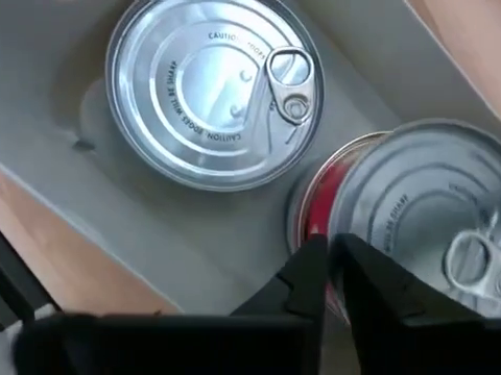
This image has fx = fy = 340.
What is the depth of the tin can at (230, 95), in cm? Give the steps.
Physical span ≈ 9.1 cm
Opposite edges: (109, 95), (323, 95)
Apparent span = 323 - 109 = 214 px
Distance from the camera = focal length * physical span / apparent span = 340 * 9.1 / 214 = 14.5 cm
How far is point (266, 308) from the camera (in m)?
0.061
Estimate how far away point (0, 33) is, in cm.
14.6
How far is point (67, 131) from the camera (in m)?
0.153
